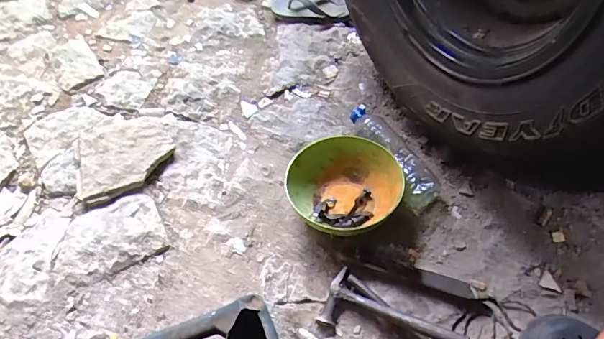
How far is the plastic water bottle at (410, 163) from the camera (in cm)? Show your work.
Edges: (354, 108), (430, 203)
Real size ≈ 22.9 cm
Apparent size = √((430 - 354)² + (203 - 108)²) = 122 px
Focal length ≈ 430 px
Distance = focal length × real size / apparent size = 430 × 22.9 / 122 = 80.7 cm
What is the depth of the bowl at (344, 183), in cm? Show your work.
Edges: (284, 186), (405, 186)
Real size ≈ 21.1 cm
Apparent size = 405 - 284 = 121 px
Distance = focal length × real size / apparent size = 430 × 21.1 / 121 = 75.0 cm
